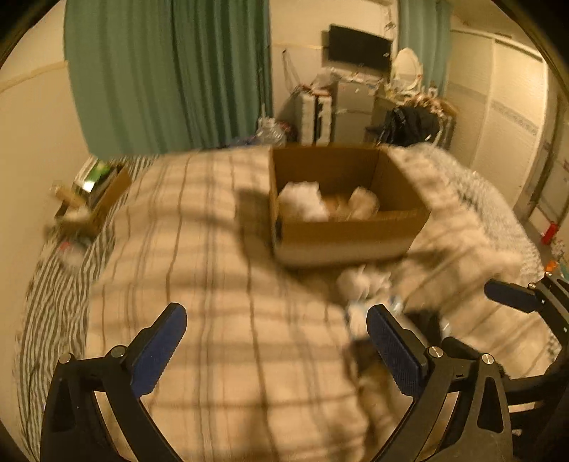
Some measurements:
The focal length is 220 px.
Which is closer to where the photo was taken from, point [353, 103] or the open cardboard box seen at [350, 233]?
The open cardboard box seen at [350, 233] is nearer.
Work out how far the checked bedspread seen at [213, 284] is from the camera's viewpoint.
Around 23.7 cm.
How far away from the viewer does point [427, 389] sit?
4.4 cm, roughly.
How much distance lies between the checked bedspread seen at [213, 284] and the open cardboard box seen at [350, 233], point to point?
Just about 17.2 cm.
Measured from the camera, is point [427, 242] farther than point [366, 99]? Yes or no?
no
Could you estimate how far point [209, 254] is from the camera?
Close to 26.4 cm.
